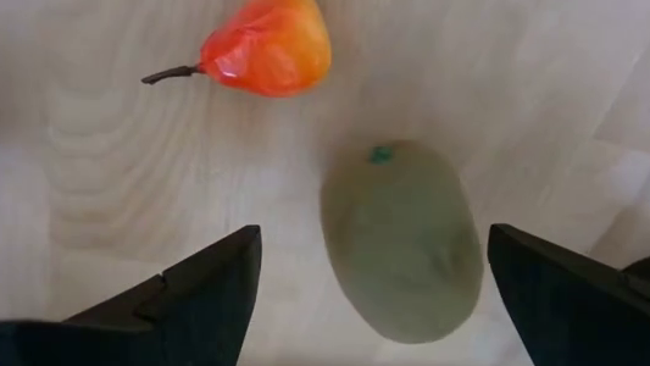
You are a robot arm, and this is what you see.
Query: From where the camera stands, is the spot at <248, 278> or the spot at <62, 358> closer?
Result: The spot at <62, 358>
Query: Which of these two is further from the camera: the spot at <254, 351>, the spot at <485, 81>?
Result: The spot at <254, 351>
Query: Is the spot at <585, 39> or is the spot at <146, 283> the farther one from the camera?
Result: The spot at <585, 39>
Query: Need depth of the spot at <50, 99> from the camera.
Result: Approx. 0.125 m
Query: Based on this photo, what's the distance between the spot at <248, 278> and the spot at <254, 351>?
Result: Approx. 0.112 m
